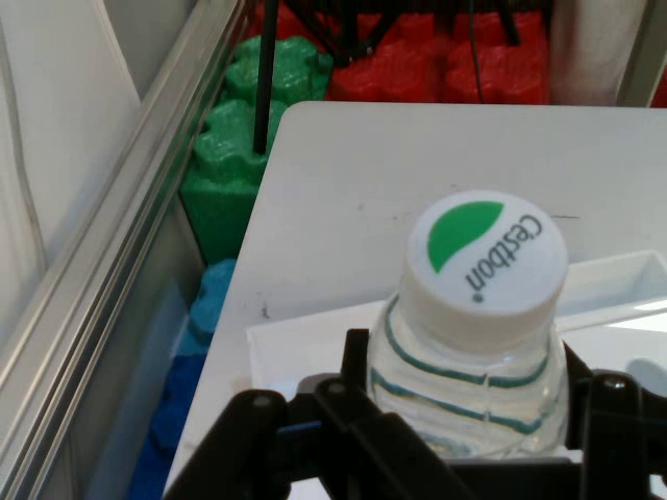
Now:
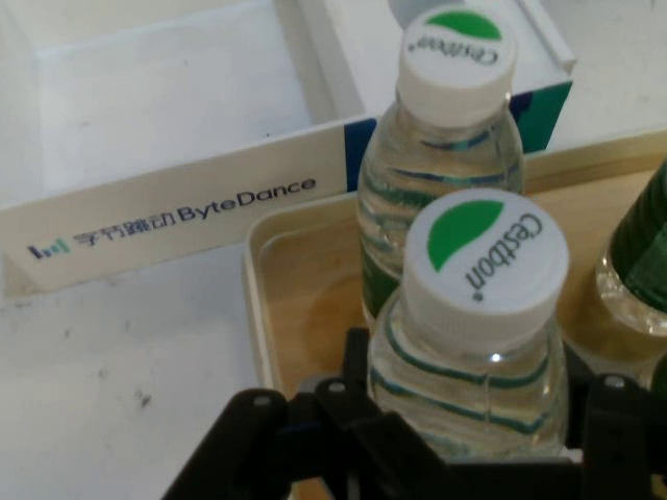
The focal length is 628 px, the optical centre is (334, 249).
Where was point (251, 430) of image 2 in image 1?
on the gripper
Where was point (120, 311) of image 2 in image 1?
out of view
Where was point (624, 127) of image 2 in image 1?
out of view
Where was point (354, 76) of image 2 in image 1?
out of view
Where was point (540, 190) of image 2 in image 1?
out of view
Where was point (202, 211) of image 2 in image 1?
out of view
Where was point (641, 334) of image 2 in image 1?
out of view
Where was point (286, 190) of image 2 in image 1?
out of view
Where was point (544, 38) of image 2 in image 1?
out of view
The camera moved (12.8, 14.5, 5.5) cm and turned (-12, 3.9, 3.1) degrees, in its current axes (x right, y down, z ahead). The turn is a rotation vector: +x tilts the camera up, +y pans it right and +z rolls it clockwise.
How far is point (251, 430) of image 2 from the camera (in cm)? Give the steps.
Same point in image 1: it moves with the camera, so can't triangulate
Depth ~ 12.4 cm
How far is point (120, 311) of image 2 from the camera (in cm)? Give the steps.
Same point in image 1: out of view, so can't triangulate
Depth ~ 34.7 cm
